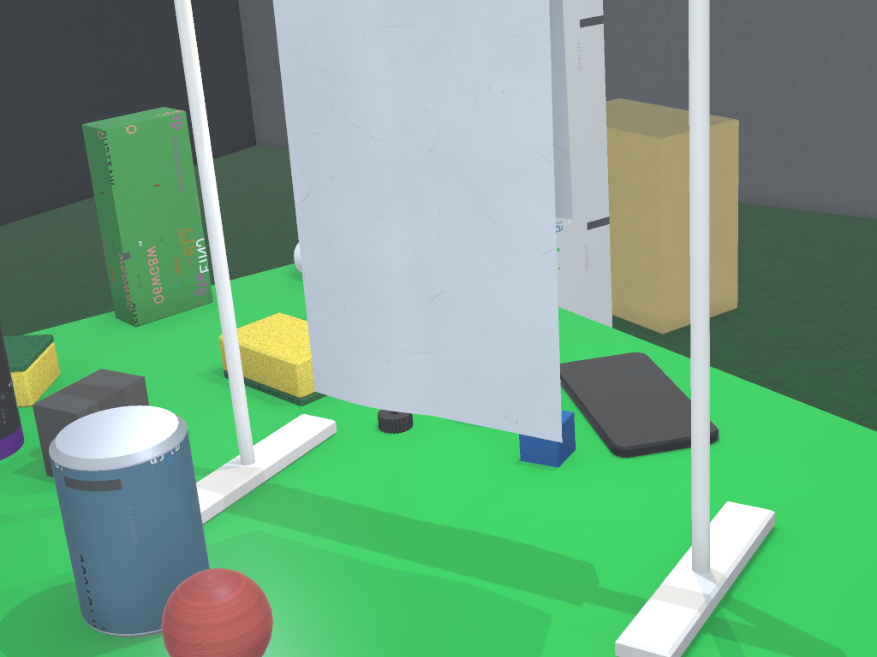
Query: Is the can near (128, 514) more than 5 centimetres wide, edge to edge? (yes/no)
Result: Yes
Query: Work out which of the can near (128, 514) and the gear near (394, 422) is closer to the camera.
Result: The can
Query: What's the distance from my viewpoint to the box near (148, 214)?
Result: About 116.9 centimetres
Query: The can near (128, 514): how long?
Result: About 12.6 centimetres
